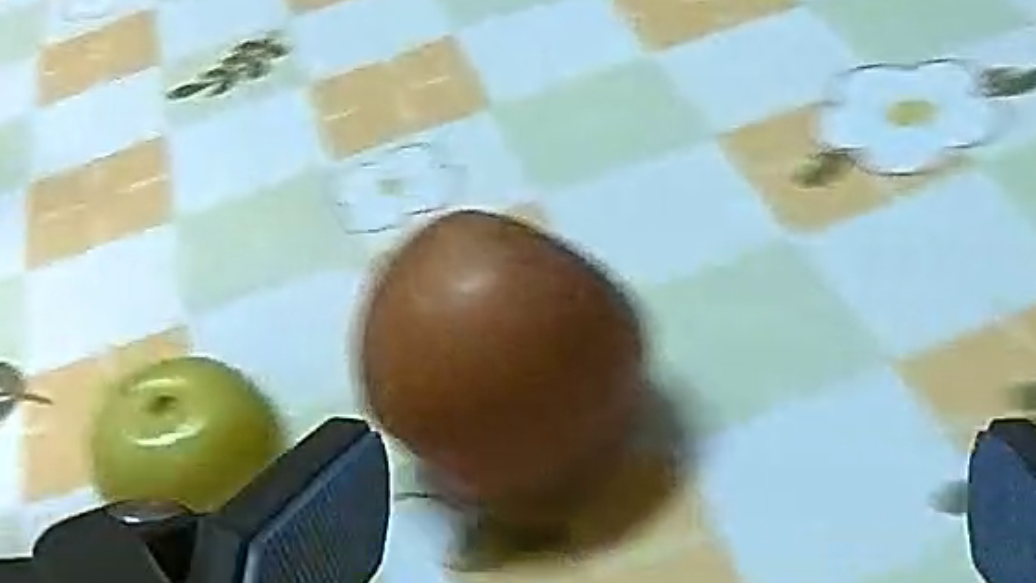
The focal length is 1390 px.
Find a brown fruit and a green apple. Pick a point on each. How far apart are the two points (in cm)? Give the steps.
Brown fruit: pixel (505, 348), depth ≈ 27.0 cm
Green apple: pixel (185, 432), depth ≈ 28.2 cm
Difference across the image ≈ 7.6 cm
Depth difference = 28.2 − 27.0 = 1.2 cm
Distance = √(difference across the image² + depth difference²) = √(7.6² + 1.2²) = 7.7 cm
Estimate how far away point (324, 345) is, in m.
0.353
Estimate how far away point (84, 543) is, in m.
0.089
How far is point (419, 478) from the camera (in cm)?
31.0
